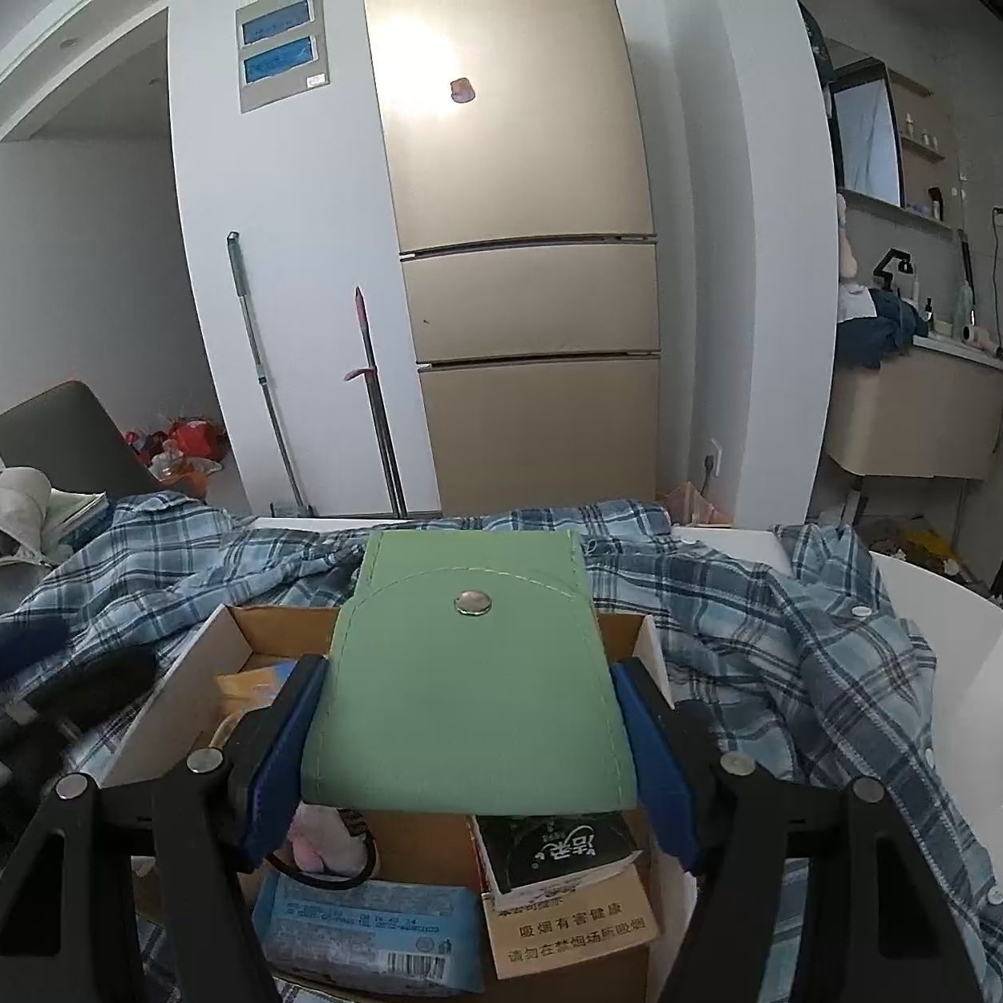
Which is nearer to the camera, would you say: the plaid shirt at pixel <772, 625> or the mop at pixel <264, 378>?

plaid shirt

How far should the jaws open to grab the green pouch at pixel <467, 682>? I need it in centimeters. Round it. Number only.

7

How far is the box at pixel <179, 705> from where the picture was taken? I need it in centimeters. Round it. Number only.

22

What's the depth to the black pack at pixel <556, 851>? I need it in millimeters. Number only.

131

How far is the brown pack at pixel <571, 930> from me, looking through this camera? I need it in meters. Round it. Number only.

0.12

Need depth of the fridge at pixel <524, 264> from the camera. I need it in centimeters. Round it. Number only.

87

